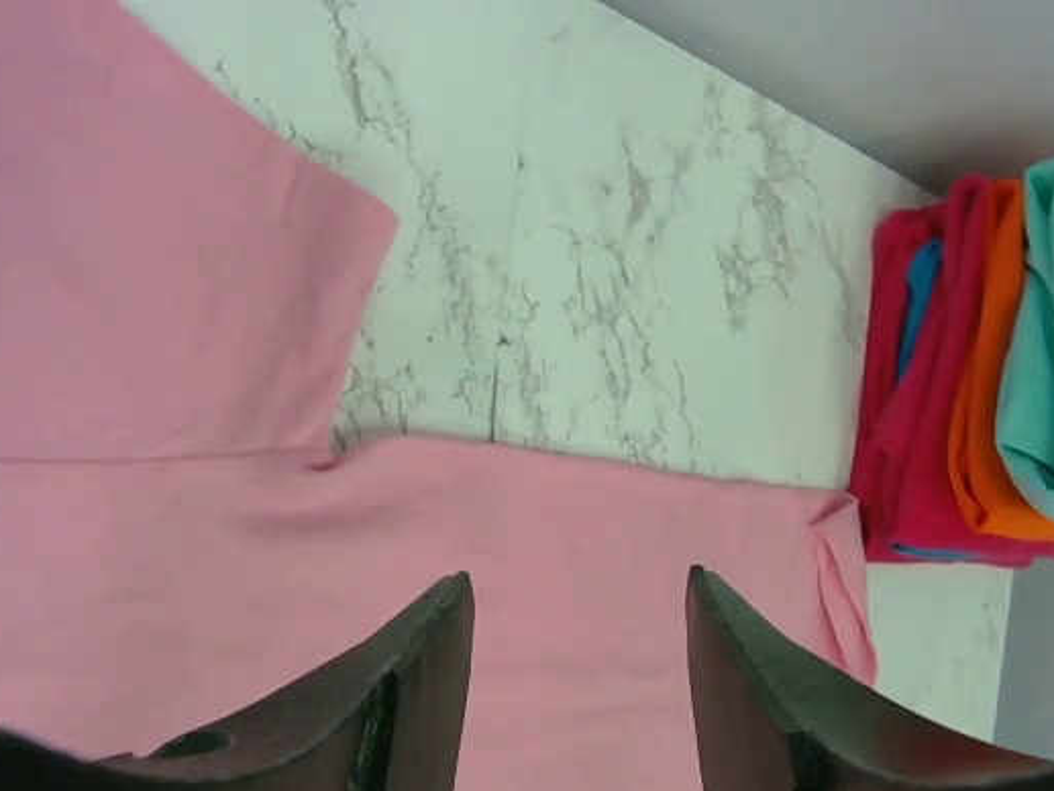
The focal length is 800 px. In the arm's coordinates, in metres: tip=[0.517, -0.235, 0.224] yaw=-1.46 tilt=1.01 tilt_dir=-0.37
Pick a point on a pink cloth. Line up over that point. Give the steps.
Pink cloth: pixel (153, 549)
Spot straight below the gripper: (275, 530)
Offset right in the picture ≈ -0.043 m
Offset up in the picture ≈ -0.005 m
Picture right, in the arm's axes = (cos(yaw), sin(yaw)) = (cos(-1.46), sin(-1.46)) = (0.111, -0.994)
Picture up, in the arm's axes = (-sin(yaw), cos(yaw)) = (0.994, 0.111)
Move = offset right × picture right + offset up × picture up = -0.043 × (0.111, -0.994) + (-0.005) × (0.994, 0.111) = (-0.010, 0.042) m
New position = tip + move = (0.517, -0.235) + (-0.010, 0.042) = (0.507, -0.193) m
Distance to move = √((-0.010)² + 0.042²) = 0.043 m
Lined up before moving (within 0.02 m)? 0.043 ≥ 0.02, so no
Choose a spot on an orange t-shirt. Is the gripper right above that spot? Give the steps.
Orange t-shirt: pixel (991, 504)
Spot straight below the gripper: (275, 530)
Offset right in the picture ≈ 0.366 m
Offset up in the picture ≈ 0.001 m
Picture right, in the arm's axes = (cos(yaw), sin(yaw)) = (cos(-1.46), sin(-1.46)) = (0.111, -0.994)
Picture up, in the arm's axes = (-sin(yaw), cos(yaw)) = (0.994, 0.111)
Move = offset right × picture right + offset up × picture up = 0.366 × (0.111, -0.994) + 0.001 × (0.994, 0.111) = (0.042, -0.364) m
New position = tip + move = (0.517, -0.235) + (0.042, -0.364) = (0.559, -0.599) m
Distance to move = √(0.042² + (-0.364)²) = 0.366 m
Lined up (within 0.02 m)? 0.366 ≥ 0.02, so no
